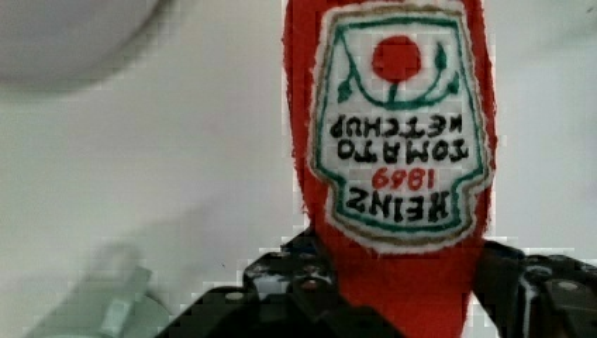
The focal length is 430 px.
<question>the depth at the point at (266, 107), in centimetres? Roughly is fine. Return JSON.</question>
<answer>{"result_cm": 30}</answer>
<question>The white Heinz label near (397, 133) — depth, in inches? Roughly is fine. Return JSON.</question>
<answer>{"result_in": 6}</answer>
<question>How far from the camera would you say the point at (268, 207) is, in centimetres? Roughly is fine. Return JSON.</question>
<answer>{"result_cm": 30}</answer>
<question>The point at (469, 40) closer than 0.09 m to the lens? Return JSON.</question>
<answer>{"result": false}</answer>
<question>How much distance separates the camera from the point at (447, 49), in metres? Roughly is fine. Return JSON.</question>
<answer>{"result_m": 0.14}</answer>
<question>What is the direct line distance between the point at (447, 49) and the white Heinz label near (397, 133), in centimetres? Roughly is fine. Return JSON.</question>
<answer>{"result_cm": 3}</answer>
